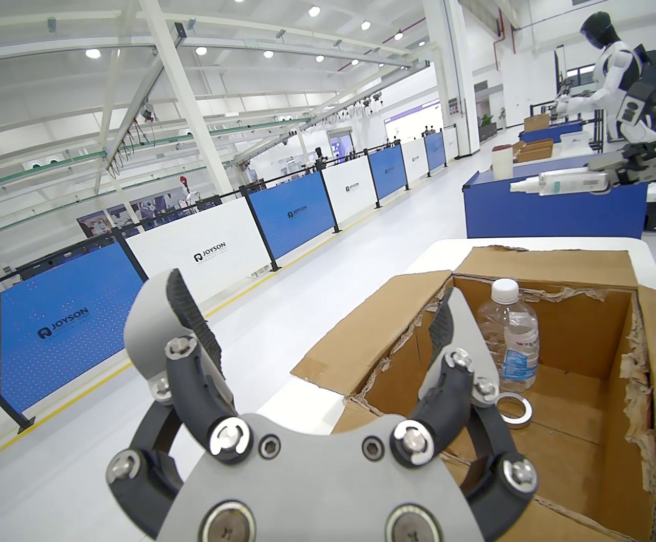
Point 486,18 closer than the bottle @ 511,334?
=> No
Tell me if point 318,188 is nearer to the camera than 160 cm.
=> No
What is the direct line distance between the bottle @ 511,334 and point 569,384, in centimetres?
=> Around 15.5 cm, point to point.
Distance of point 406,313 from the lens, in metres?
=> The camera is 0.373 m from point 406,313.
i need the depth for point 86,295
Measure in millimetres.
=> 2110 mm or so.
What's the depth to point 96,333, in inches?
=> Depth: 85.5 in.
